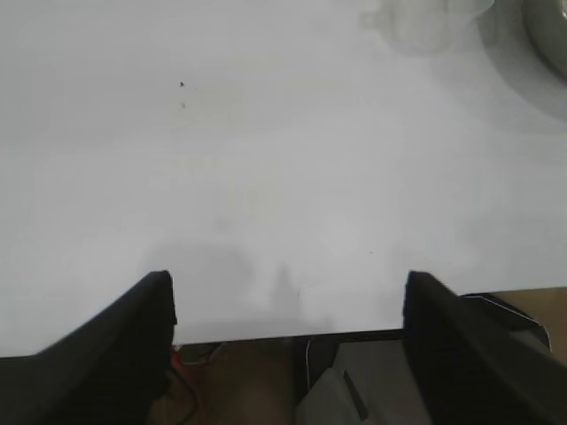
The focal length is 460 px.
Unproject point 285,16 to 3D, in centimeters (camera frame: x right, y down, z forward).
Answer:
(-0.3, -16.3, 40.6)

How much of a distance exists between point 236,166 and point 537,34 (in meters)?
0.281

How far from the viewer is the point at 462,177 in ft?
1.293

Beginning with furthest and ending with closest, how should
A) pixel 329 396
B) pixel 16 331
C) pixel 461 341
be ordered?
pixel 329 396, pixel 16 331, pixel 461 341

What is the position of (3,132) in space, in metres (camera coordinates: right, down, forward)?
(-0.237, -0.057, 0.384)

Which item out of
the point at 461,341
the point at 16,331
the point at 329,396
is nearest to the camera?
the point at 461,341

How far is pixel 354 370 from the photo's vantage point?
31.61 inches

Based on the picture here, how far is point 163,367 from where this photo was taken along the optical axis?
0.383 ft

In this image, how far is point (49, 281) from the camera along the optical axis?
0.370 metres

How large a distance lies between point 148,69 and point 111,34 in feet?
0.147

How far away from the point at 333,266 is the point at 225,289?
0.298 ft

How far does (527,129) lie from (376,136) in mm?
132

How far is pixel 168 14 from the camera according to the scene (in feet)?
1.321

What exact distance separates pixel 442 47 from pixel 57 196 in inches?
13.93

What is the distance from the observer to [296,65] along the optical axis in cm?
40.1

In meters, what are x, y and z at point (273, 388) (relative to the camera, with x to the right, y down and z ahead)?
(-0.035, 0.413, 1.011)

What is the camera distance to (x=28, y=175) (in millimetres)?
380

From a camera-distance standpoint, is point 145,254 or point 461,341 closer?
point 461,341

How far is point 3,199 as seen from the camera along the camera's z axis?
1.237ft

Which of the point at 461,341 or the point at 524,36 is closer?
the point at 461,341

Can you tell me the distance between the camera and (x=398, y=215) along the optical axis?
0.388 m

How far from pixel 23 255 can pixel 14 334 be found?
2.43 inches

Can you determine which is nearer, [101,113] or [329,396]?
[101,113]
